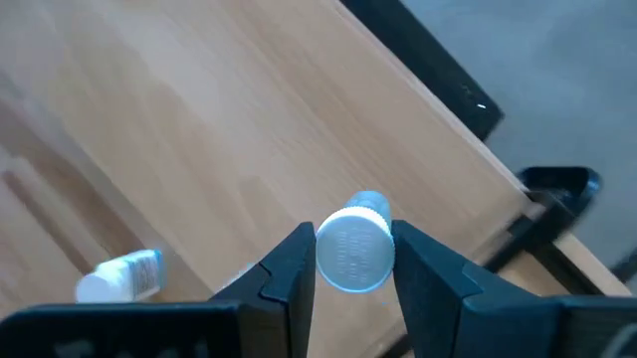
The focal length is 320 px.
[INFO] depth of point <258, 80>: 0.22 m
[INFO] depth of the white-capped bottle at <355, 250>: 0.10 m
[INFO] depth of point <159, 74>: 0.23 m
[INFO] depth of point <227, 26>: 0.22 m
